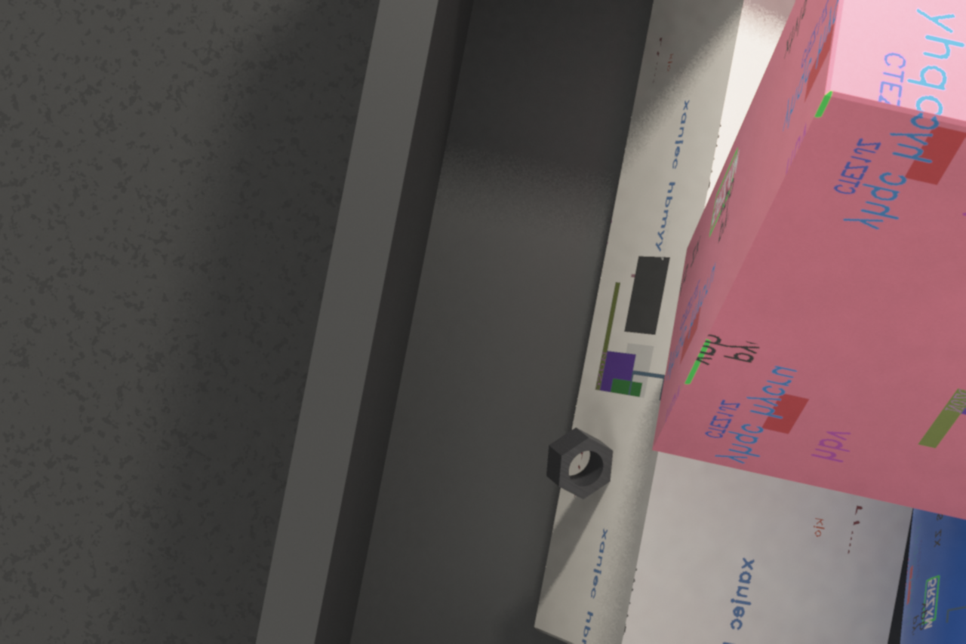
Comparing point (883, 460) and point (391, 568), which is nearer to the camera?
point (883, 460)

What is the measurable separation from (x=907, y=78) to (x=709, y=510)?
0.810 feet

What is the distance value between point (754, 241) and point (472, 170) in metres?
0.269

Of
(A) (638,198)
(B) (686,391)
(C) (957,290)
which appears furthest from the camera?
(A) (638,198)

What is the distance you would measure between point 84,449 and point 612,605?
0.183 metres

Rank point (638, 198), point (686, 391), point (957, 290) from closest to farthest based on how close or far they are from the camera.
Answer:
point (957, 290) → point (686, 391) → point (638, 198)

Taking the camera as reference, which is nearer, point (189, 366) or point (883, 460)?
point (883, 460)

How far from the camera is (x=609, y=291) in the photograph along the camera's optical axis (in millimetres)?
818

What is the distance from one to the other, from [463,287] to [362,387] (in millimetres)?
171

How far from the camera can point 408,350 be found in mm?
853

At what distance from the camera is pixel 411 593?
85.1 cm

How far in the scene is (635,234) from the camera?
80.6 cm

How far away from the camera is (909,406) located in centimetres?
65.2

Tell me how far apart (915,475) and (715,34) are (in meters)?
0.154

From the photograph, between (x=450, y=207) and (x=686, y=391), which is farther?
(x=450, y=207)

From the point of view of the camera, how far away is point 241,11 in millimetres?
860

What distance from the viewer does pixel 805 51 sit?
0.578 metres

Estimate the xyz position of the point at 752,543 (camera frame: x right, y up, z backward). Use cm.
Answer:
(7.4, -6.0, -76.9)

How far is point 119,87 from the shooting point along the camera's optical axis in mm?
861

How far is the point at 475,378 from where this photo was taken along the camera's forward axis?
2.797 feet

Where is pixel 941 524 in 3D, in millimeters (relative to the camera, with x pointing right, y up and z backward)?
(119, -53, -733)

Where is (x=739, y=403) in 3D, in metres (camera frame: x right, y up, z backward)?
(0.061, -0.019, -0.668)

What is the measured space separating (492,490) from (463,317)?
53 mm
